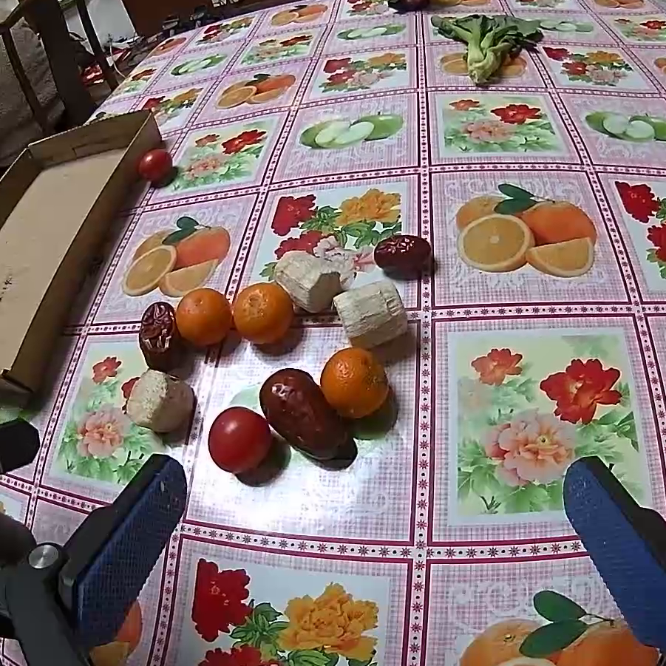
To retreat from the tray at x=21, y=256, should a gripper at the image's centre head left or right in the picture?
Right.
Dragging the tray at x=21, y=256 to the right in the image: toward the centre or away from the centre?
Toward the centre.
